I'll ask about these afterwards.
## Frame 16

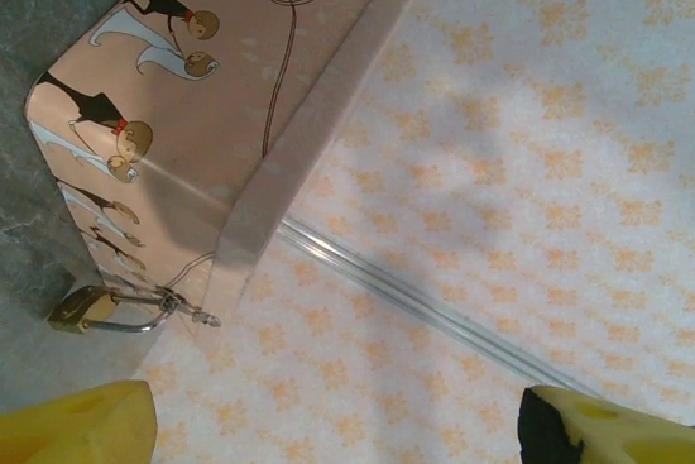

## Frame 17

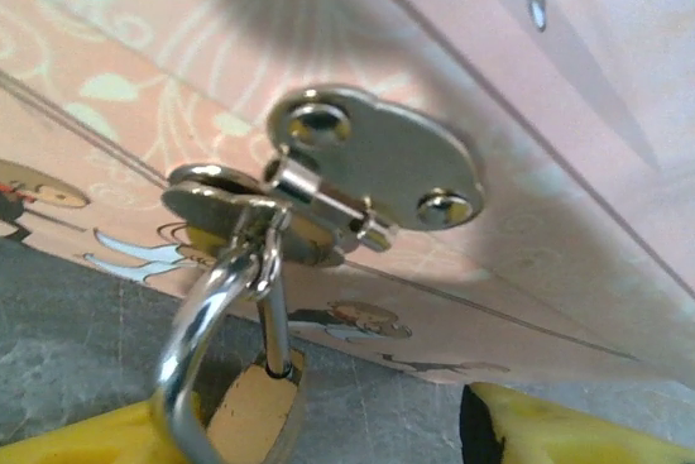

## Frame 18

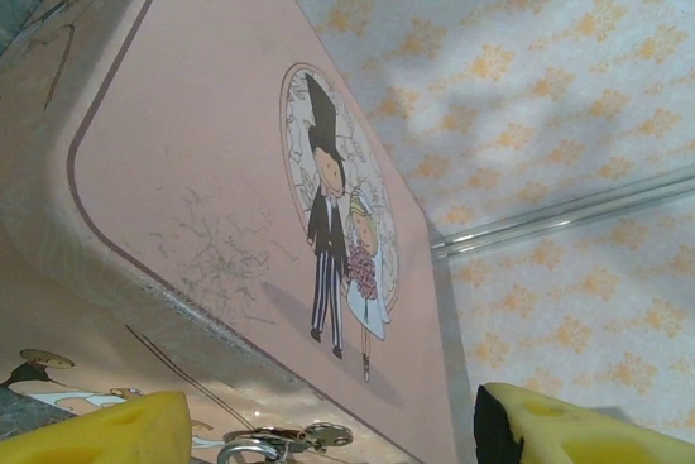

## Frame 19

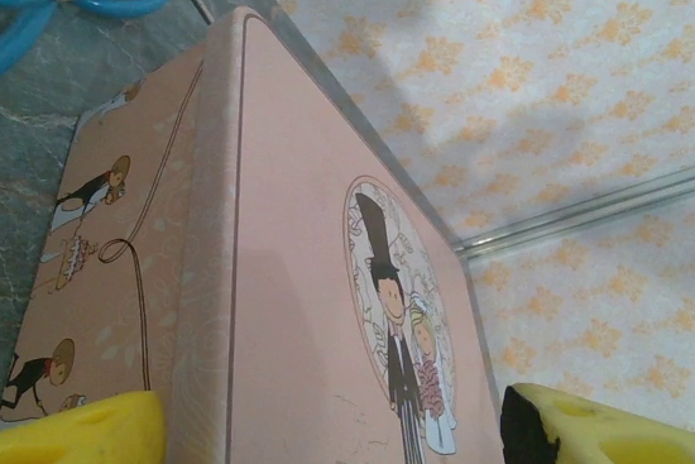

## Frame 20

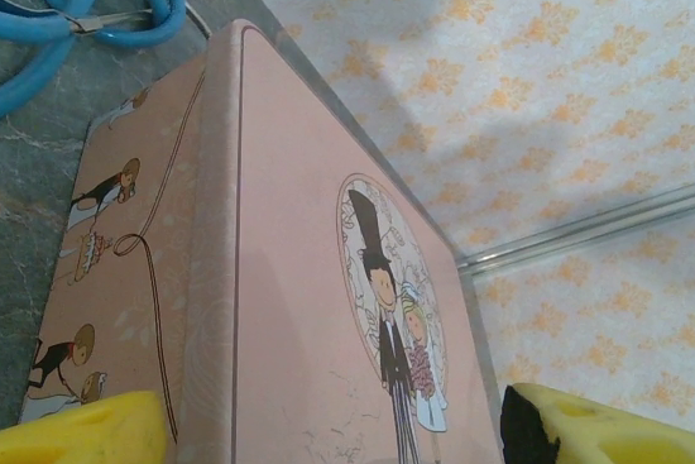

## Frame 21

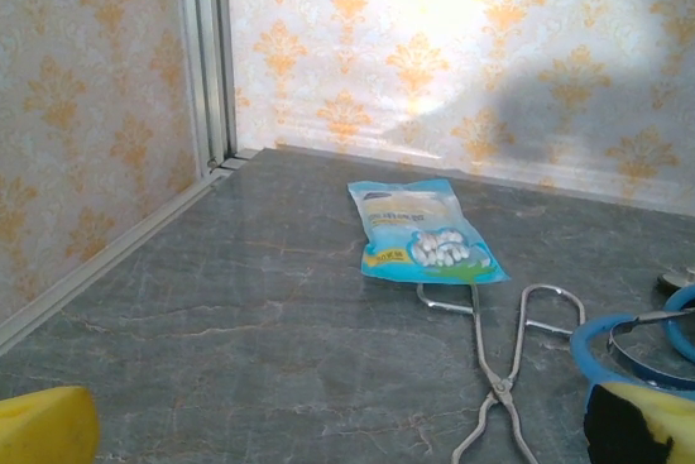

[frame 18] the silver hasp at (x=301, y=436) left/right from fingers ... 12 mm to the left
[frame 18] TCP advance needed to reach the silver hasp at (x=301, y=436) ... 49 mm
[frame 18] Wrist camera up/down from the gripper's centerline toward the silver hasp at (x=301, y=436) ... down
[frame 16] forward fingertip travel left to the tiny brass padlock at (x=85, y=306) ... 147 mm
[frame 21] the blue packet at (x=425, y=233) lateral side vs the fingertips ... right
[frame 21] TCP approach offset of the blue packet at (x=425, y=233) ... 250 mm
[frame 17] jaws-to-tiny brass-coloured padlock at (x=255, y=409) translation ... 15 mm to the left; 5 mm up; 4 mm back
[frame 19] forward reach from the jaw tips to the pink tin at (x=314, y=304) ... 48 mm
